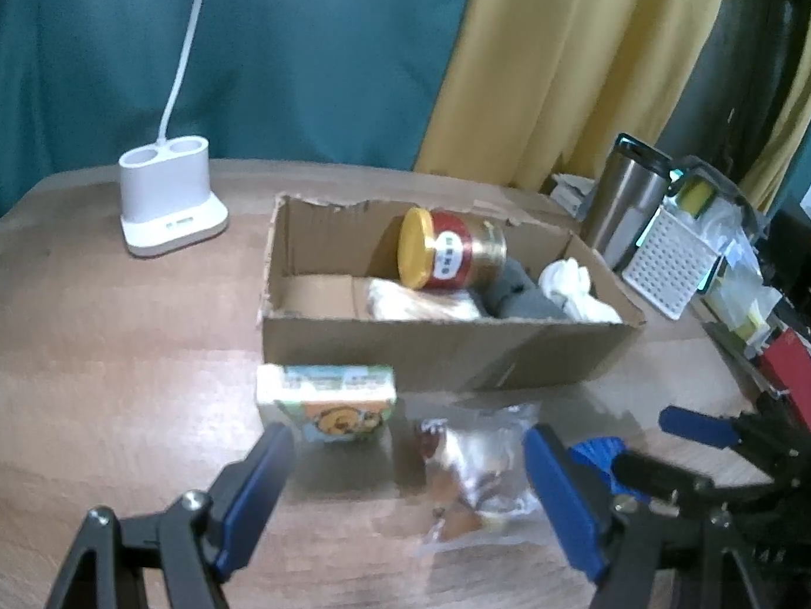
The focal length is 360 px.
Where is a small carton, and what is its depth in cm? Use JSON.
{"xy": [329, 403], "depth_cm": 15.3}
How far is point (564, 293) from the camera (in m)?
0.263
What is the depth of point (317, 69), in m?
0.346
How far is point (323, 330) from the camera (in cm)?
15.7
